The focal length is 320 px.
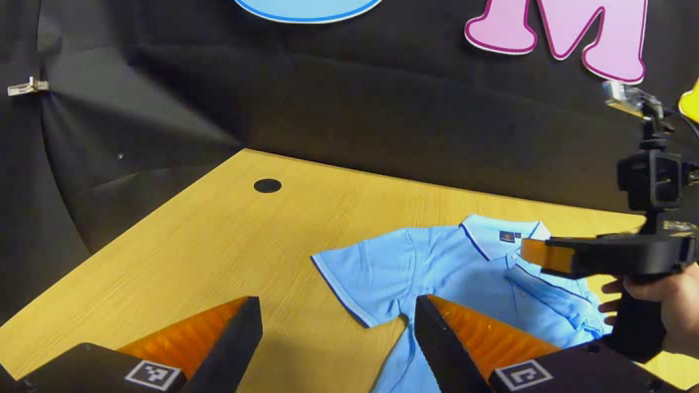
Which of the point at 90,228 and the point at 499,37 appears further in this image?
the point at 90,228

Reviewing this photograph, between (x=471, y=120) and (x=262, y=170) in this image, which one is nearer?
(x=471, y=120)

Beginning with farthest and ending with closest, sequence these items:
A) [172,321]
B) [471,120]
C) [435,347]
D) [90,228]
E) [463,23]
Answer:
1. [90,228]
2. [471,120]
3. [463,23]
4. [172,321]
5. [435,347]

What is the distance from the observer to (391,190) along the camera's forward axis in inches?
23.58

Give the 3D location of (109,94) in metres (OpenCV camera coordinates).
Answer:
(-0.502, -0.222, 0.497)

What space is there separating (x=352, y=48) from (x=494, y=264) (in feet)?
1.399

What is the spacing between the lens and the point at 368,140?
1.912 feet

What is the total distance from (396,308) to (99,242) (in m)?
0.686

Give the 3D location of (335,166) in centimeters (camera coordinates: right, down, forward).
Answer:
(-3.0, -6.8, 65.3)

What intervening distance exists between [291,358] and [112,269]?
0.279 metres

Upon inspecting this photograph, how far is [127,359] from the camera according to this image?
0.249ft

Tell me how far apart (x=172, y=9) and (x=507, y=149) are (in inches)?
27.23

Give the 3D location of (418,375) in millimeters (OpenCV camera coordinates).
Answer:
(68, 206, 269)

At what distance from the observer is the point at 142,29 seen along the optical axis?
469mm

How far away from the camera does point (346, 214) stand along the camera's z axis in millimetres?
525

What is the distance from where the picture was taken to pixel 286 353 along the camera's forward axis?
0.292 m

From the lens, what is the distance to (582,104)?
41.8 cm

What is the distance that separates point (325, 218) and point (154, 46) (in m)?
0.516

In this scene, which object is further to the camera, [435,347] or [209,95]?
[209,95]

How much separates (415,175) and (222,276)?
0.409 m

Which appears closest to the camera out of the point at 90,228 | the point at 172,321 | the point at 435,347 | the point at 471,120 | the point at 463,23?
the point at 435,347

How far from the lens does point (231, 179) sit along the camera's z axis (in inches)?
23.10

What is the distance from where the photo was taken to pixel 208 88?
0.560 meters
